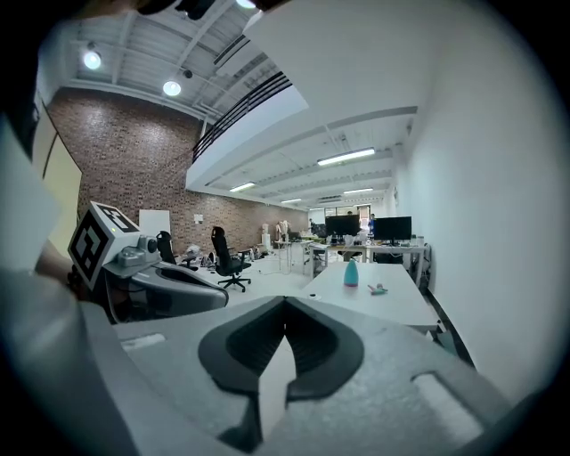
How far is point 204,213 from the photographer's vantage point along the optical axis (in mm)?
4176

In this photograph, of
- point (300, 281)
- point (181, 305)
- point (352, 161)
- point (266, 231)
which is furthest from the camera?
point (266, 231)

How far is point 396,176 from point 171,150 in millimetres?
6372

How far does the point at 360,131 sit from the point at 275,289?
337.8cm

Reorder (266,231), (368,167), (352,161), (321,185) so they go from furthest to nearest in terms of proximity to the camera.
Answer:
1. (266,231)
2. (321,185)
3. (368,167)
4. (352,161)

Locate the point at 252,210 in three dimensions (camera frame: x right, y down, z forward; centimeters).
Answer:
(-153.8, -83.7, 596.2)

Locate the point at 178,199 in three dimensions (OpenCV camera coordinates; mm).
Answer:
(-3325, -928, 3462)

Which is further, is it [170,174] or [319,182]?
[319,182]

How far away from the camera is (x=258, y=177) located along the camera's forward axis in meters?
4.41

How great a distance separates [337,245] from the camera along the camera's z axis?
2238 mm

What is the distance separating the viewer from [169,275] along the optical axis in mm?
132

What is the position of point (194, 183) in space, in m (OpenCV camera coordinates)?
(-2.609, -1.311, 3.295)

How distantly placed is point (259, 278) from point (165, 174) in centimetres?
409.7

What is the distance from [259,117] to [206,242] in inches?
159.21

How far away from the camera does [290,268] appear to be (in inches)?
132.30

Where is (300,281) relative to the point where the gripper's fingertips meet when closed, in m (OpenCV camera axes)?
(0.284, 0.990, 2.451)

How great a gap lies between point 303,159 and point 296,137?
3.895 feet

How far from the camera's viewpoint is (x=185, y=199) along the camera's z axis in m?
3.65

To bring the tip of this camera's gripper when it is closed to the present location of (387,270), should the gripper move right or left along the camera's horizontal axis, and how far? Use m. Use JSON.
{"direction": "right", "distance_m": 0.746}

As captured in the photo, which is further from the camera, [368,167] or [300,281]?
[368,167]

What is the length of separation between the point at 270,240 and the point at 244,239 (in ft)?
4.23

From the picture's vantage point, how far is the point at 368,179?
418.1 cm

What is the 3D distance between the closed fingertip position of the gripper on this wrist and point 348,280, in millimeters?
697

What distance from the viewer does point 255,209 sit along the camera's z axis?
6.10 metres

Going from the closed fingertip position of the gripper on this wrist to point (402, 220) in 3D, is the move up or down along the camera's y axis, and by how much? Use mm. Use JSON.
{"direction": "up", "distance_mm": 188}

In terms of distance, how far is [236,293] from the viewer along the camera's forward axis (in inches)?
82.10
